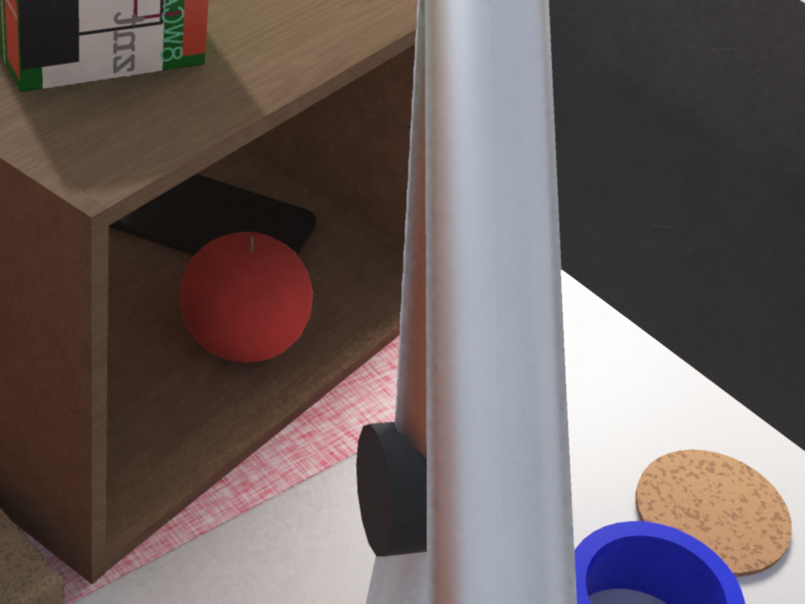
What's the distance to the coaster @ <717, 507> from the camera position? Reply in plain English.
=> Measured from the camera, the coaster @ <717, 507> is 86.1 cm away.
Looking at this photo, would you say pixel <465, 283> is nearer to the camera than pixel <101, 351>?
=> Yes.
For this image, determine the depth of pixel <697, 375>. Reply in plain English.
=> The depth of pixel <697, 375> is 95.2 cm.
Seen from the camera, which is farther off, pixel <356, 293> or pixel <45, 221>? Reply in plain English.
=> Between pixel <356, 293> and pixel <45, 221>, the one lying at greater depth is pixel <356, 293>.
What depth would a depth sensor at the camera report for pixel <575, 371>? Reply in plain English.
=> Pixel <575, 371> has a depth from the camera of 93.8 cm.
